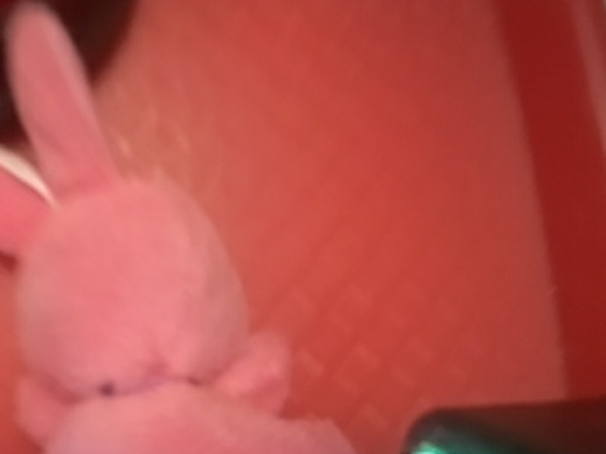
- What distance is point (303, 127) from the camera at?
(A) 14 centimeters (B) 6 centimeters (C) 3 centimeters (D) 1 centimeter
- (A)
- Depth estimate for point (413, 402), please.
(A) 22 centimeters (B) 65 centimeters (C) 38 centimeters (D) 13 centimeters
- (D)
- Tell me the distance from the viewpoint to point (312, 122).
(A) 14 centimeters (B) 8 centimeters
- (A)
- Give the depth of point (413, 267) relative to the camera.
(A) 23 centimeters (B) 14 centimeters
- (B)
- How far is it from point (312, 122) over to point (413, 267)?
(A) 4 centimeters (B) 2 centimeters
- (A)
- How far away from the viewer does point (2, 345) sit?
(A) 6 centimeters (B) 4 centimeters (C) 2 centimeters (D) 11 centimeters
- (D)
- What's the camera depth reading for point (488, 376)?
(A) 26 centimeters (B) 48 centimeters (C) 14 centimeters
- (C)
